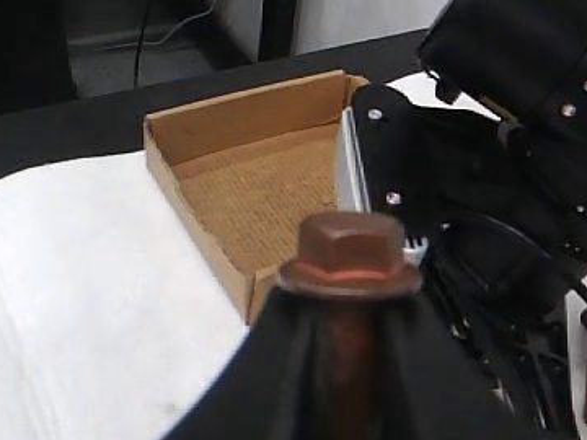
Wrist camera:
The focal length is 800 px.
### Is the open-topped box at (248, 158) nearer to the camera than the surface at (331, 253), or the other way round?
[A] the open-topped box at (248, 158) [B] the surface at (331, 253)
[B] the surface at (331, 253)

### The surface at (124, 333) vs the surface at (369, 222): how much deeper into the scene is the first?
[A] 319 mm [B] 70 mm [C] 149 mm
[A] 319 mm

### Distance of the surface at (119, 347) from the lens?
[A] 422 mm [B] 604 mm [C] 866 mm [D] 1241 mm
[A] 422 mm

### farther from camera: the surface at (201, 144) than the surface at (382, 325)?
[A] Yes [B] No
[A] Yes

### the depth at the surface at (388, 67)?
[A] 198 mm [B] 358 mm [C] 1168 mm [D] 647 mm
[D] 647 mm

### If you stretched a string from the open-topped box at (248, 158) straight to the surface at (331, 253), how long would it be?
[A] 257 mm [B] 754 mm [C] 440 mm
[C] 440 mm

